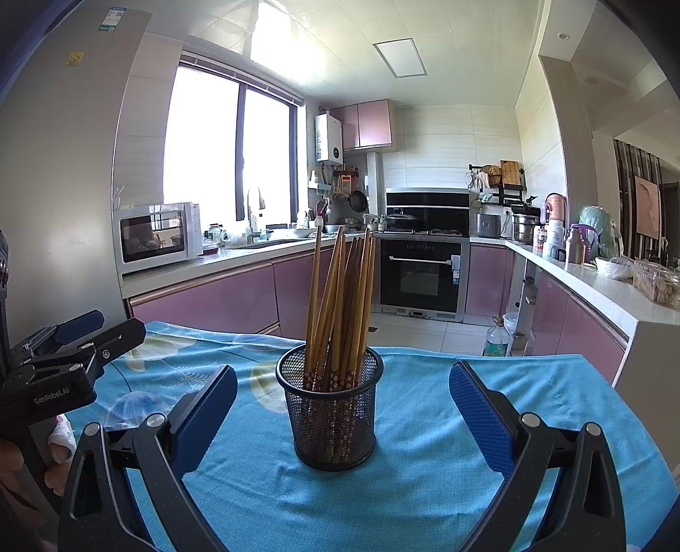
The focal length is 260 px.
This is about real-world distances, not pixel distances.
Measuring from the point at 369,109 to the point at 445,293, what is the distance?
210.0 cm

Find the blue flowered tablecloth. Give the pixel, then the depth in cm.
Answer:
(424, 466), 19.4 cm

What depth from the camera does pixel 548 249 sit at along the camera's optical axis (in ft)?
3.356

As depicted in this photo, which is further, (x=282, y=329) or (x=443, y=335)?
(x=443, y=335)

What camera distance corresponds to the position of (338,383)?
0.741 feet

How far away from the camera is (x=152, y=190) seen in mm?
1053

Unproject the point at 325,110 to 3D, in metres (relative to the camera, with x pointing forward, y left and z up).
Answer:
(2.314, 0.167, 1.992)

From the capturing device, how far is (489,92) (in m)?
1.667

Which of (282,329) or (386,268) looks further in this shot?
(386,268)

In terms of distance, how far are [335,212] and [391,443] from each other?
270.0 cm

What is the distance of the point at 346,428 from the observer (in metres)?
0.189

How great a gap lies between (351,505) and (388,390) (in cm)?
17.0

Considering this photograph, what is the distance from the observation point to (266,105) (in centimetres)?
185.0

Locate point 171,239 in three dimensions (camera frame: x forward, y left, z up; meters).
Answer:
(0.872, 0.684, 0.220)

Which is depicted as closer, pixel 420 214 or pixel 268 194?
pixel 268 194

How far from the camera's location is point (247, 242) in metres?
1.683

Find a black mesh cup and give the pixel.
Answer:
(329, 407)

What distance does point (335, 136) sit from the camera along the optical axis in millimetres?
2398

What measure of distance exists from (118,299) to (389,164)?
2.853m
